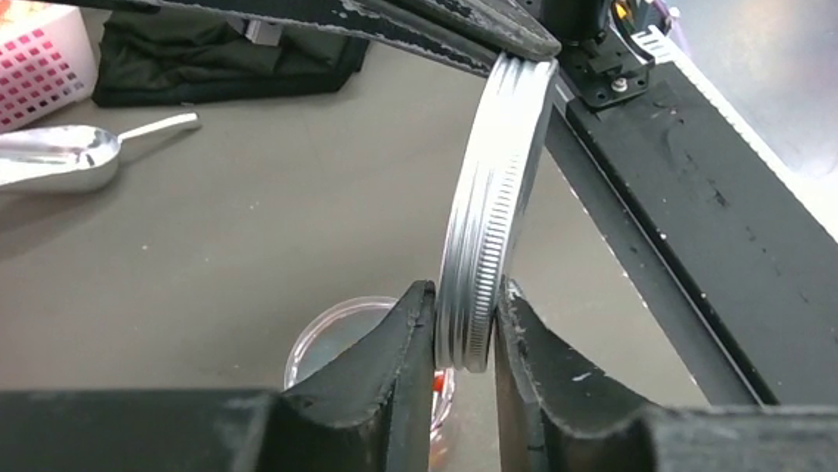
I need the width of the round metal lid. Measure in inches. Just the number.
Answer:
0.5
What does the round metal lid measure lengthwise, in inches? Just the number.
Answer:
2.8
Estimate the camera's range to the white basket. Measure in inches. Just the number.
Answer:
17.8
